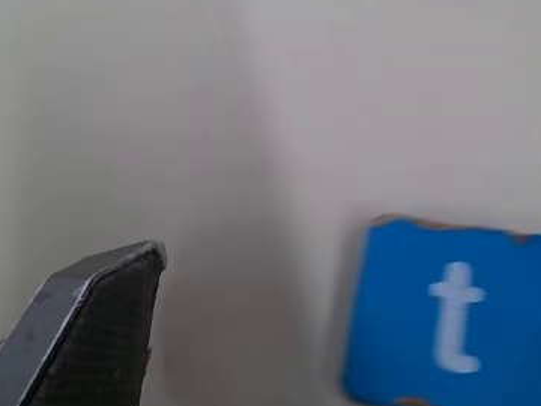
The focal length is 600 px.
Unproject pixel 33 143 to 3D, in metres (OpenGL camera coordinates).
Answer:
(-0.050, 0.013, -0.126)

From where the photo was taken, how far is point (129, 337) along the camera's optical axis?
0.085 metres

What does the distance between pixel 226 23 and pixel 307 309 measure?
0.072 meters

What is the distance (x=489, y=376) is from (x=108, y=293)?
59mm

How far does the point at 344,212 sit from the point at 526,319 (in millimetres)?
37

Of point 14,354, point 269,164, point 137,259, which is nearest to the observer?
point 14,354

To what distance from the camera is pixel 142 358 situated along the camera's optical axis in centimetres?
9.2

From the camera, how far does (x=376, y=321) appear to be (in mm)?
98

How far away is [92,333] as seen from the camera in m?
0.072

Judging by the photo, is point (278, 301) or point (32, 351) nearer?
point (32, 351)

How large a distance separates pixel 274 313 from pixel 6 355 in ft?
0.163

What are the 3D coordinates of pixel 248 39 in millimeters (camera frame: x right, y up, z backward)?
(-5, 37, -137)

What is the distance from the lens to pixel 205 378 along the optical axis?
0.098m

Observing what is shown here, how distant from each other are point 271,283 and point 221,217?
0.67 inches

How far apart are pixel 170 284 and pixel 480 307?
0.176 feet

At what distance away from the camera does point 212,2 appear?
142 millimetres

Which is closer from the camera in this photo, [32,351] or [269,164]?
[32,351]

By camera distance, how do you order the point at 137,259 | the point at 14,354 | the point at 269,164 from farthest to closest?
the point at 269,164
the point at 137,259
the point at 14,354

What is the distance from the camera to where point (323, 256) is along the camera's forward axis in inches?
4.30

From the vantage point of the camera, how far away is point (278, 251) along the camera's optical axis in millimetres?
110

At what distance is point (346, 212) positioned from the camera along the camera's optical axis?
0.113m

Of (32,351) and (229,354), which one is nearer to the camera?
(32,351)

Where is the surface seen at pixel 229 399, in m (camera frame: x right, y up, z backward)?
(-0.007, -0.032, -0.097)
